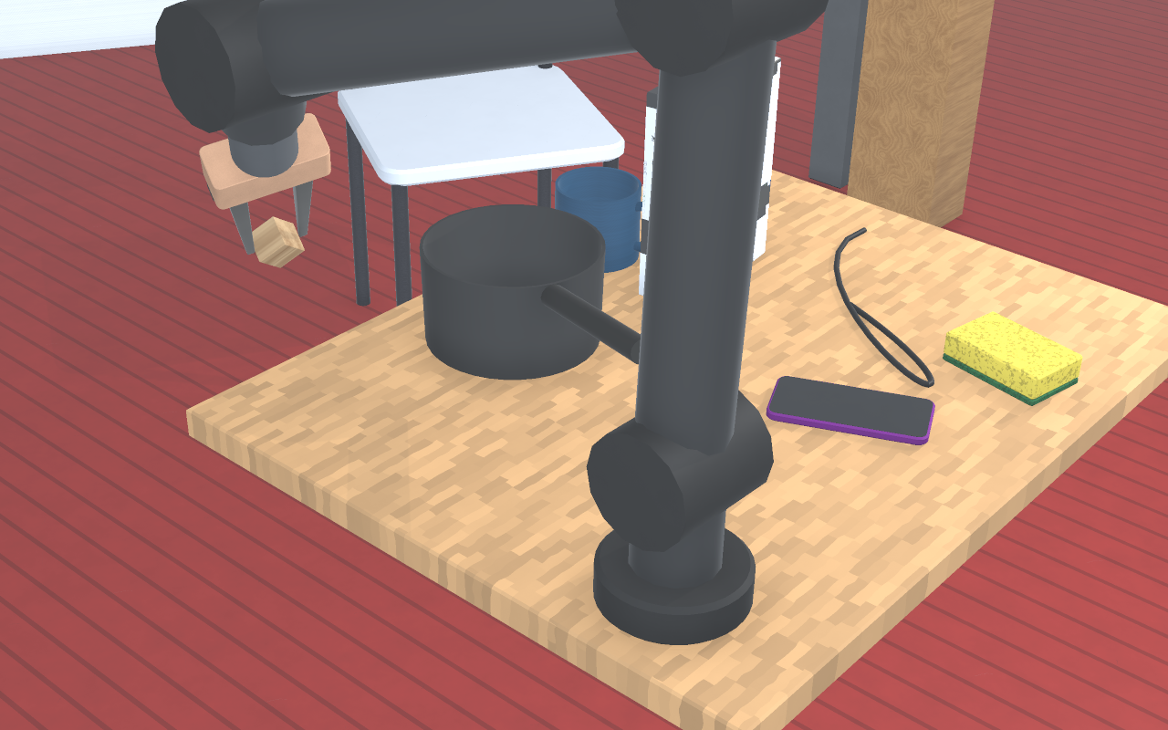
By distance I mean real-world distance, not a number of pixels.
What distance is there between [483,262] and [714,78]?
653 mm

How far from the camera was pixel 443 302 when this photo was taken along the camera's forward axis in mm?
1471

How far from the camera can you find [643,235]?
5.227 feet

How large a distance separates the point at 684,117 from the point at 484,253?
0.623m

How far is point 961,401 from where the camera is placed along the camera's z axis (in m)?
1.470

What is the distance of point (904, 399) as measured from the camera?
1.455m

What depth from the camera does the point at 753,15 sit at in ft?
3.068

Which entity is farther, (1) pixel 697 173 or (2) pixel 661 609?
(2) pixel 661 609

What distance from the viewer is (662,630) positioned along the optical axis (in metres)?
1.169

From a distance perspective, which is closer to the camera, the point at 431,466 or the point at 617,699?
the point at 431,466

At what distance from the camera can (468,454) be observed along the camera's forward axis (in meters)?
1.382

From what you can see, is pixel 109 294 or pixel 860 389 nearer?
pixel 860 389

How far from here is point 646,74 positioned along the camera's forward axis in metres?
4.426

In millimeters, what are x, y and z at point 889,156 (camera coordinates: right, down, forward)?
(665, -454, 3594)

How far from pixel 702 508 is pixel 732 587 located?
9.1 centimetres

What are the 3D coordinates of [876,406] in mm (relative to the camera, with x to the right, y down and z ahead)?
(256, 36, 1444)

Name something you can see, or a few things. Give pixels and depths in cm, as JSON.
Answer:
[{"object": "block", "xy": [276, 242], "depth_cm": 139.8}]

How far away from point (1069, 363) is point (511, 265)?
53.1 cm
